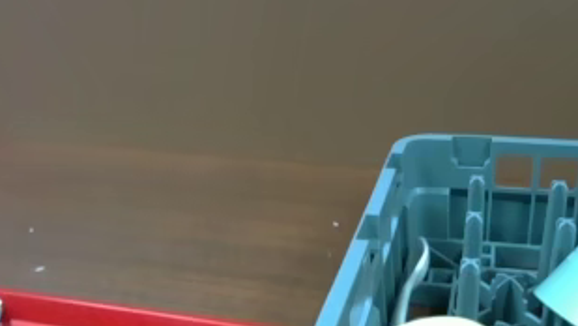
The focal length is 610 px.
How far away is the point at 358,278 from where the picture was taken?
11.53 inches

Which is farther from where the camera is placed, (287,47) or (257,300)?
(287,47)

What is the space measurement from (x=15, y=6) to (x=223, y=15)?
26.1 cm

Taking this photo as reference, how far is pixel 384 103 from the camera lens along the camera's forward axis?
2.068ft

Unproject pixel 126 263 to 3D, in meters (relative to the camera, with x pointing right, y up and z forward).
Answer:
(-0.132, -0.083, 0.516)

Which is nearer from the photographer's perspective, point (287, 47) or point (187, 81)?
point (287, 47)

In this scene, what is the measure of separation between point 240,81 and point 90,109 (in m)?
0.205

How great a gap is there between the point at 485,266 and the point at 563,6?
0.866ft

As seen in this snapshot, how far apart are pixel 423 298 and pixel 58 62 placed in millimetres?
543

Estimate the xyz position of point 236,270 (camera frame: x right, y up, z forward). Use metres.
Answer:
(-0.040, -0.086, 0.491)

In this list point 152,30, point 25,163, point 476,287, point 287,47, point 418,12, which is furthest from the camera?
point 25,163

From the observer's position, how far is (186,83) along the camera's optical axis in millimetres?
706

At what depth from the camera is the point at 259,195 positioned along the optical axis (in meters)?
0.616

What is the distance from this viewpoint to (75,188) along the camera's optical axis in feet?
2.187

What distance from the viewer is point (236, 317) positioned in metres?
0.432

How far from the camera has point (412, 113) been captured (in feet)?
2.042

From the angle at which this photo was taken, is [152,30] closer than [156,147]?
Yes

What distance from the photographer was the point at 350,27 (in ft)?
2.011

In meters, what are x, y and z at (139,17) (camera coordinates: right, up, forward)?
(-0.160, 0.157, 0.697)

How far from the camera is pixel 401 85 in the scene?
61.6 centimetres

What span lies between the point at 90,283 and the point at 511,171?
336mm

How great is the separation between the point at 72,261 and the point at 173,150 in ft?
0.800

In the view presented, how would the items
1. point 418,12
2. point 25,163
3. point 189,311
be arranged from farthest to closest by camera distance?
point 25,163
point 418,12
point 189,311
